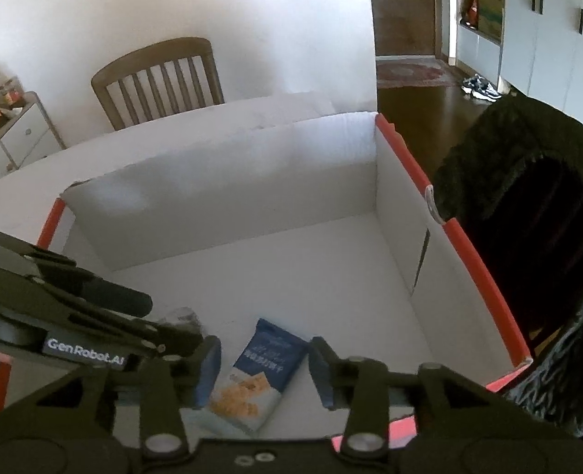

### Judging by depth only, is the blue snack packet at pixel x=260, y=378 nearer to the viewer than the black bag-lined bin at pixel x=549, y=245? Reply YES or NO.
YES

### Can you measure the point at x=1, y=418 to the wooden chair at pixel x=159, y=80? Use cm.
Approximately 125 centimeters

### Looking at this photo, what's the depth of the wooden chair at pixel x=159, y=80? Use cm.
Approximately 106 centimeters

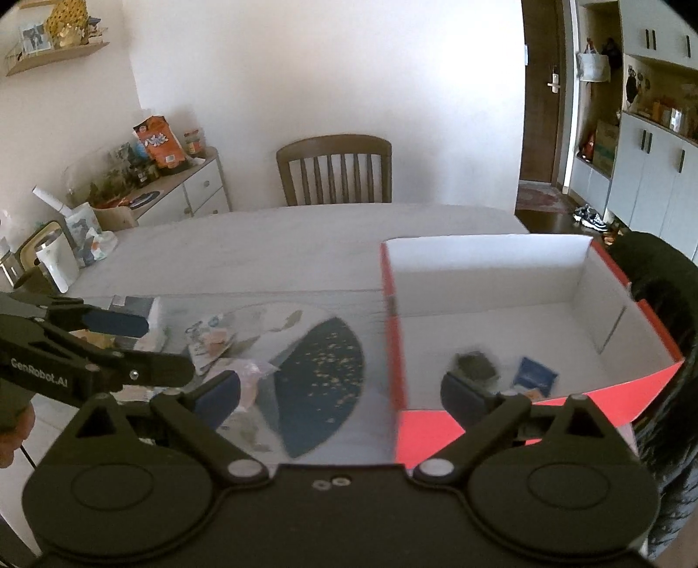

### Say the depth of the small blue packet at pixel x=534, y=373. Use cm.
Approximately 29 centimeters

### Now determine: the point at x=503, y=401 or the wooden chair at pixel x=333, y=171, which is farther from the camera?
The wooden chair at pixel x=333, y=171

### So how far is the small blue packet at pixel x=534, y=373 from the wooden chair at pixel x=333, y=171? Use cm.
Approximately 115 centimeters

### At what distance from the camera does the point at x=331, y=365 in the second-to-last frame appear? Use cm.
Approximately 10 centimeters

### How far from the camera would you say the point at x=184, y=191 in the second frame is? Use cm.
Approximately 103 centimeters

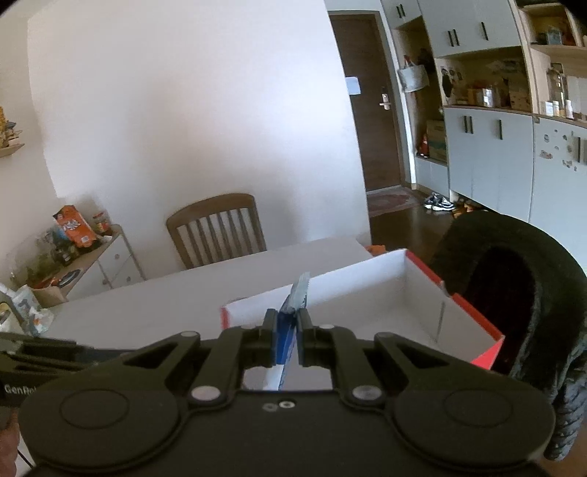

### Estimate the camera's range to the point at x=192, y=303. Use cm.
Approximately 57 centimeters

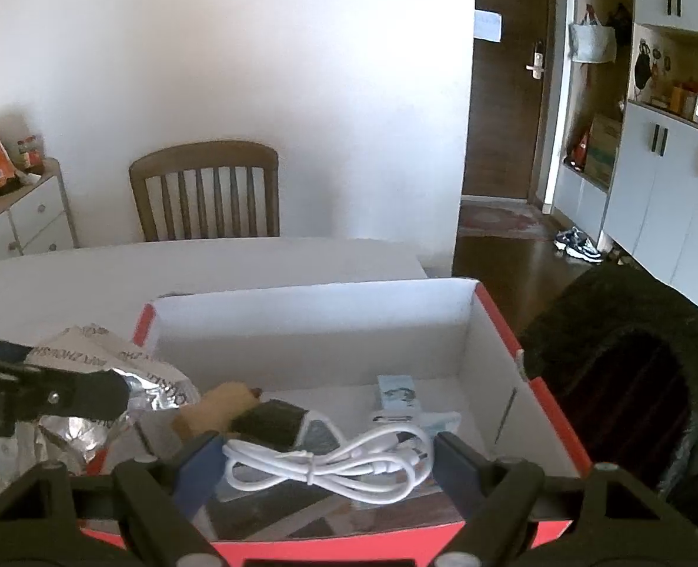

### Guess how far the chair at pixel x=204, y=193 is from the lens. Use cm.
Approximately 127 centimeters

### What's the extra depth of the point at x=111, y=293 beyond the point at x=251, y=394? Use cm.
Approximately 20 centimeters

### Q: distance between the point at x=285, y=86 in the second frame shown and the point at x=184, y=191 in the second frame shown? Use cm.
Approximately 55 centimeters

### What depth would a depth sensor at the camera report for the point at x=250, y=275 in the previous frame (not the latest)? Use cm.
Approximately 62 centimeters

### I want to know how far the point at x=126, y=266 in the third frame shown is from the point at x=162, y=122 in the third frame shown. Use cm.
Approximately 73 centimeters

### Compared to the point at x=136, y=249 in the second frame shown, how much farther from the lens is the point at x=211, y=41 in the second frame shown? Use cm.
Approximately 23 centimeters

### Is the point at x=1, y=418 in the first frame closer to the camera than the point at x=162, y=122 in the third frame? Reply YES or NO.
YES

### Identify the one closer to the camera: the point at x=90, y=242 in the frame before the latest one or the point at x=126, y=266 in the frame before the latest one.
The point at x=90, y=242 in the frame before the latest one

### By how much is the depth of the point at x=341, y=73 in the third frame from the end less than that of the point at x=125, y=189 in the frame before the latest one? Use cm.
17 centimeters

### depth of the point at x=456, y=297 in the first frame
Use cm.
Approximately 17 centimeters

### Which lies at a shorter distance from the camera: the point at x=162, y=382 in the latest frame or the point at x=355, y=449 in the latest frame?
The point at x=355, y=449 in the latest frame

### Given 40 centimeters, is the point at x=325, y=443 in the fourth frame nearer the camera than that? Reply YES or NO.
YES

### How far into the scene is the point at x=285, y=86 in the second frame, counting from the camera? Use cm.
Approximately 104 centimeters

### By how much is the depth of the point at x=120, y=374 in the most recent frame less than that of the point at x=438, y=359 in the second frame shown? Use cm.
18 centimeters

